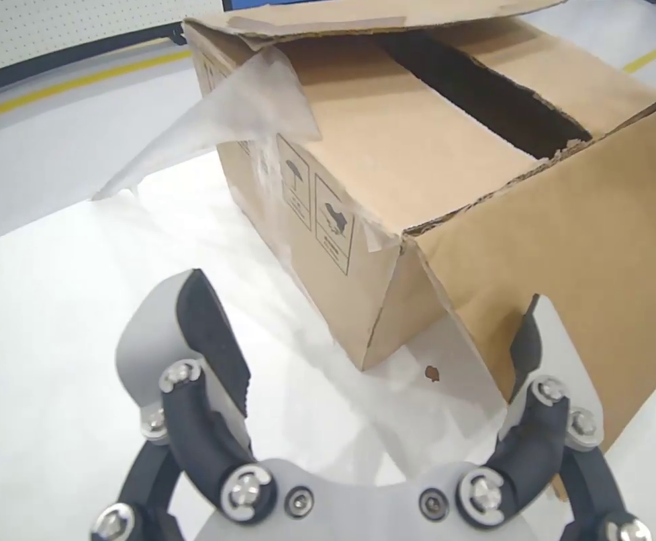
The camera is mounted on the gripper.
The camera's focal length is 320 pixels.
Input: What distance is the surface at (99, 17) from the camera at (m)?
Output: around 1.602 meters
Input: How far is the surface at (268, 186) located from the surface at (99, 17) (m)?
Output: around 2.103 meters
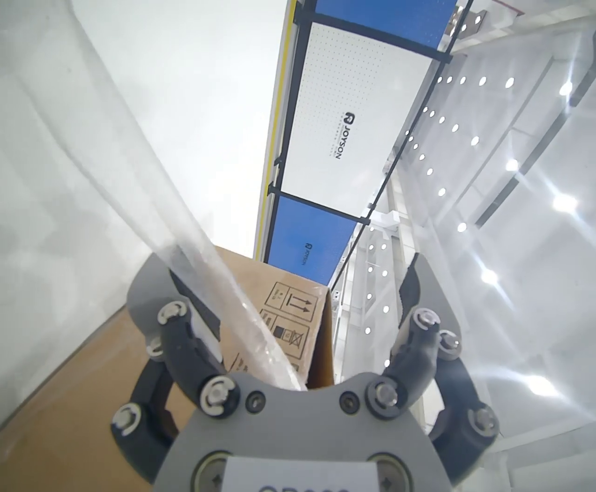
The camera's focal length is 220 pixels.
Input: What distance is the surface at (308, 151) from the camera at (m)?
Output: around 2.125 meters
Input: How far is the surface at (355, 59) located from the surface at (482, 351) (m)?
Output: around 6.391 meters
